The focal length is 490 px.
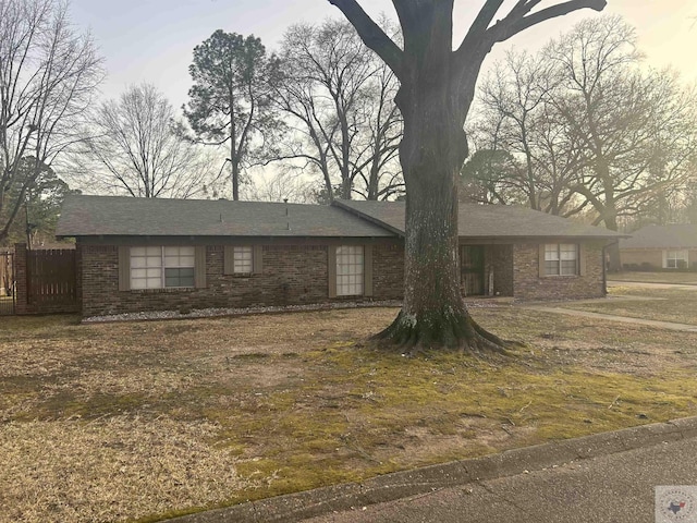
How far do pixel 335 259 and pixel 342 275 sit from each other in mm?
600

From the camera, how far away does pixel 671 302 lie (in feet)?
55.7

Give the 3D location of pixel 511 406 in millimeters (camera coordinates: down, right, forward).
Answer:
(1575, 1764, 5355)

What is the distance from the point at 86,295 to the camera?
518 inches

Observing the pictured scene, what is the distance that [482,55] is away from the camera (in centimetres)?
877

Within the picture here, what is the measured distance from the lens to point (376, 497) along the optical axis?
11.2ft

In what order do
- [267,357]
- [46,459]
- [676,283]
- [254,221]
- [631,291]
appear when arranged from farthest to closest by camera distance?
[676,283], [631,291], [254,221], [267,357], [46,459]

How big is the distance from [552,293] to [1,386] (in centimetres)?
1693

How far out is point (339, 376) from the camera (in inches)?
267

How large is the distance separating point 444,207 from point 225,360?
4.41 meters

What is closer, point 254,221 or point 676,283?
point 254,221

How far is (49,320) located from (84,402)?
29.2ft

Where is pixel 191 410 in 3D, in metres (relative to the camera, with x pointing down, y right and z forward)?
(1.58, -1.68, 5.27)

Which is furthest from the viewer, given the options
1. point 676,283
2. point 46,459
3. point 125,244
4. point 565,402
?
point 676,283

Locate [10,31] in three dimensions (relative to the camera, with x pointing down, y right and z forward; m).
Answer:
(-8.90, -13.06, 19.09)

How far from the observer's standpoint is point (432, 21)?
829cm

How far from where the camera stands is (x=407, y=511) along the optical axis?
3268 mm

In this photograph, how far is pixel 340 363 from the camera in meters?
7.55

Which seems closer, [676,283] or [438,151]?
[438,151]

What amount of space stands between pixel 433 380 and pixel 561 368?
81.4 inches

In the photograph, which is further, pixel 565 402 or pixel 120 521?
pixel 565 402

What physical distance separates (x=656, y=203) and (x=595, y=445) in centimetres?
3434

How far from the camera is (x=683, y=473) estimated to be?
377 cm
